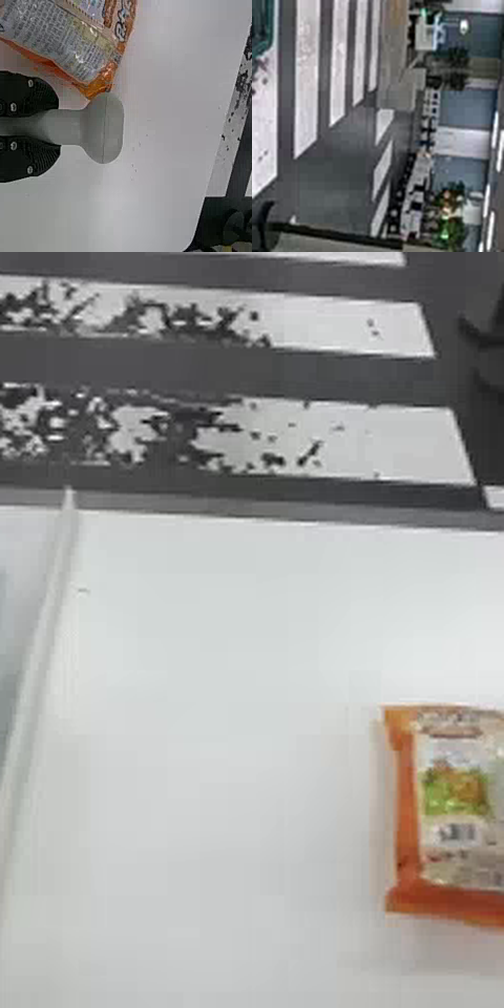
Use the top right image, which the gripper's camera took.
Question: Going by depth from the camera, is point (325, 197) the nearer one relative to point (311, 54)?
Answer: no

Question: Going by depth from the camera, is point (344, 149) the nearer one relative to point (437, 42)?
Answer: yes

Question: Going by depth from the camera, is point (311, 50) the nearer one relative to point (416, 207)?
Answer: yes

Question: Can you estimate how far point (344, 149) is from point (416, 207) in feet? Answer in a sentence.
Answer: Point (416, 207) and point (344, 149) are 18.5 feet apart.

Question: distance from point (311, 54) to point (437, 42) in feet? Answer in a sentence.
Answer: The estimated distance from point (437, 42) to point (311, 54) is 21.0 feet.

